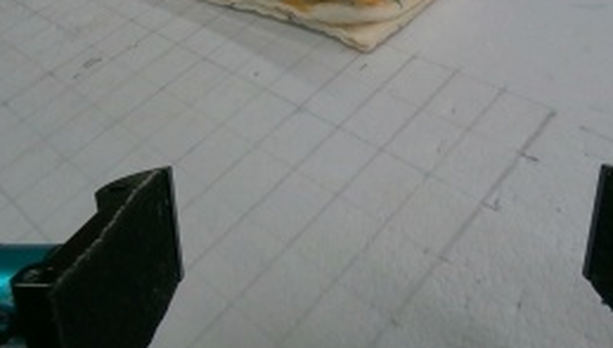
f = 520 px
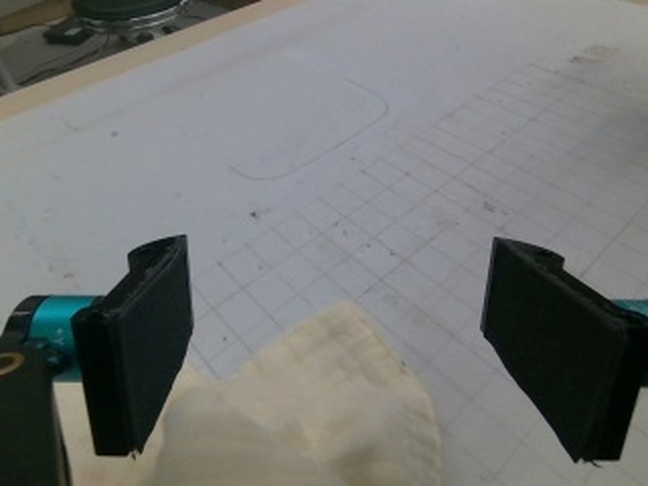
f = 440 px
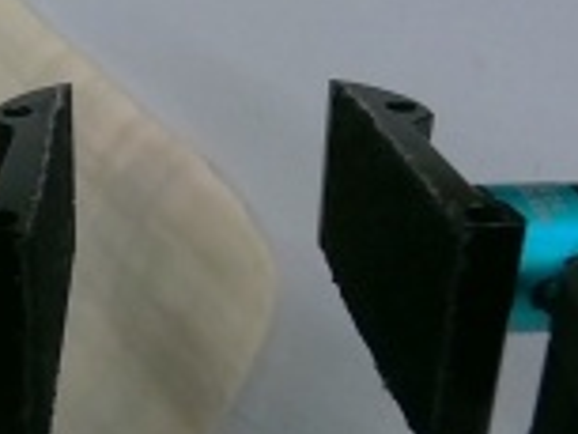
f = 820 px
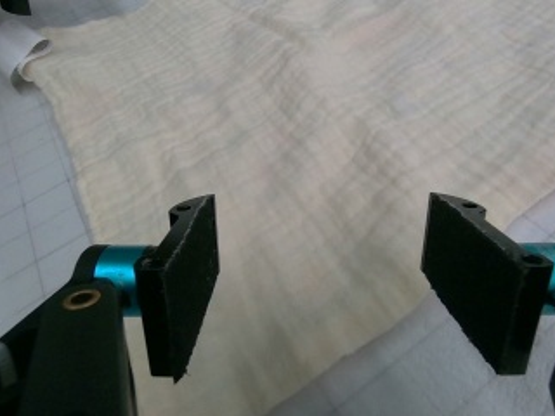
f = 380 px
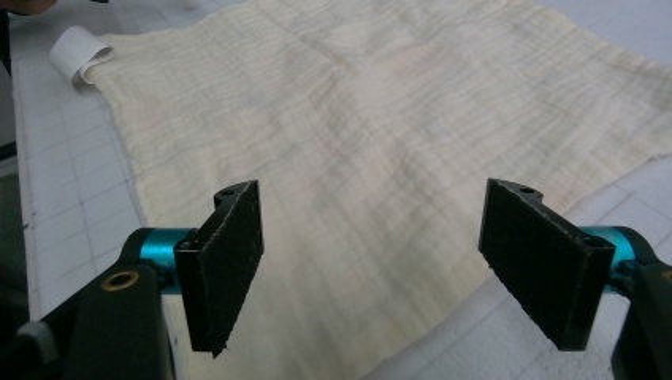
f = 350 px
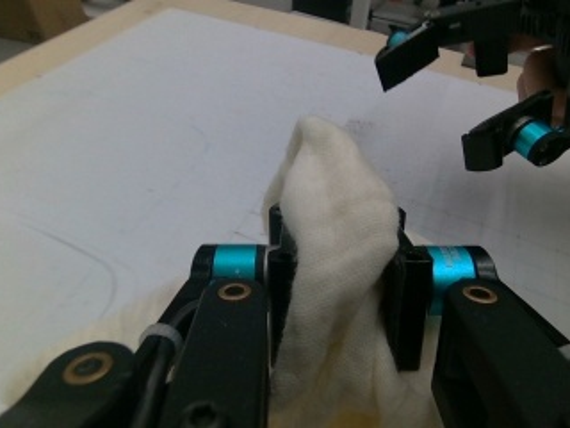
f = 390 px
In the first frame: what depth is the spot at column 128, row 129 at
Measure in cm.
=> 20.5
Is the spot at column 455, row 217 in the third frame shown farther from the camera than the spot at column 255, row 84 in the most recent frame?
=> No
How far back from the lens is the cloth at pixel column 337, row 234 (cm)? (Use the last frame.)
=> 9.0
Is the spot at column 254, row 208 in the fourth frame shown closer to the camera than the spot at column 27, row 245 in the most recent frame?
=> Yes
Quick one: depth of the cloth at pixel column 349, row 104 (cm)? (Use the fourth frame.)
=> 18.5
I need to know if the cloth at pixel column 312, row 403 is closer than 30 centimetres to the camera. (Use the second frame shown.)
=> Yes
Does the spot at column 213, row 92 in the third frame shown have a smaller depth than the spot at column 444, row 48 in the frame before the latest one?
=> Yes
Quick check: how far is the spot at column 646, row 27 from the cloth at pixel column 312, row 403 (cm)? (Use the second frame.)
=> 50.2
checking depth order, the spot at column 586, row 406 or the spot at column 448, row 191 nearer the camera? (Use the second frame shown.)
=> spot at column 586, row 406
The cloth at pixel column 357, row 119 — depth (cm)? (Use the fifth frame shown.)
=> 19.6
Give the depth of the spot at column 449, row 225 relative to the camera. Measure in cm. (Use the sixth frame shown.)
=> 25.3
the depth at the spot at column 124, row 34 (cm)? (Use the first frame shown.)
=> 25.2
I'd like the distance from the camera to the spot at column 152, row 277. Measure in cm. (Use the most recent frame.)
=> 22.3
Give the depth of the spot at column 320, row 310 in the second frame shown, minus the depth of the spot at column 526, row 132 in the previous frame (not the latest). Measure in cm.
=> 5.0
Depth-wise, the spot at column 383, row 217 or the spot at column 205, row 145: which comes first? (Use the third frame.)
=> spot at column 383, row 217
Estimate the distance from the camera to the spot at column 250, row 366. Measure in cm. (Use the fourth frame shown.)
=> 12.1
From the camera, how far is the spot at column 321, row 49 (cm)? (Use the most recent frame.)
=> 41.7
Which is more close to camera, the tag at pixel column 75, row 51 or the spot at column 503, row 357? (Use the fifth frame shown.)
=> spot at column 503, row 357
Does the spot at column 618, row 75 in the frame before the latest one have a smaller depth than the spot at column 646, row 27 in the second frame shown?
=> Yes
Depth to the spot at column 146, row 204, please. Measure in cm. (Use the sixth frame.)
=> 26.1
